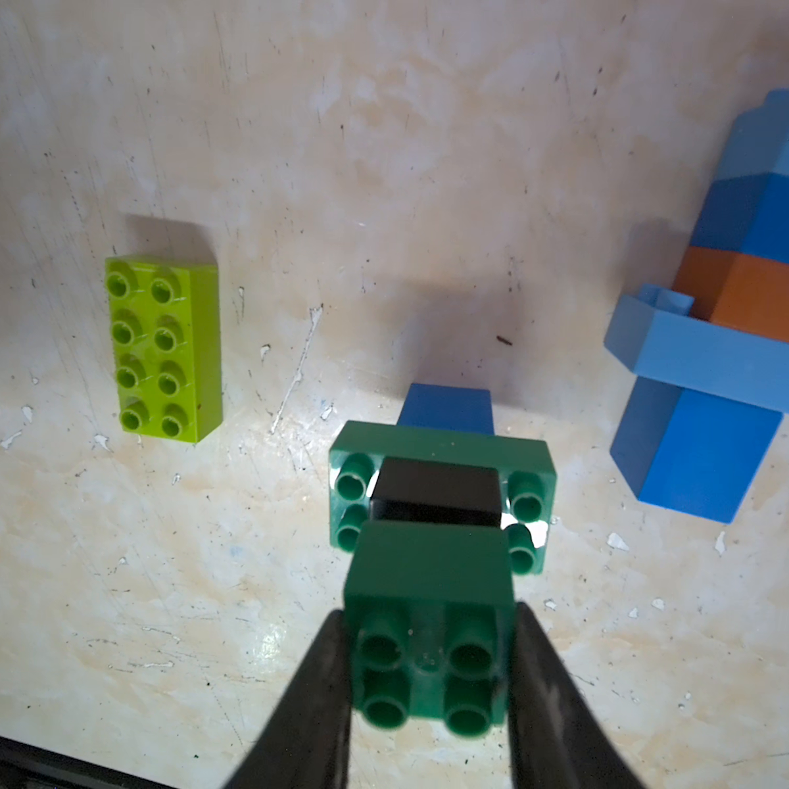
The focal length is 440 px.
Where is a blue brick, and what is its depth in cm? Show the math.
Location: (691, 445)
Edges: (676, 510), (706, 394)
Span in the image = √((706 − 676)² + (510 − 394)²) = 120 px
Real span ≈ 3.8 cm
Depth = focal length × real span / span in the image = 440 × 3.8 / 120 = 13.9 cm
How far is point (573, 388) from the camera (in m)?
0.171
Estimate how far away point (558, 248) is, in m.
0.157
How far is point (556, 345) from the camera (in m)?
0.167
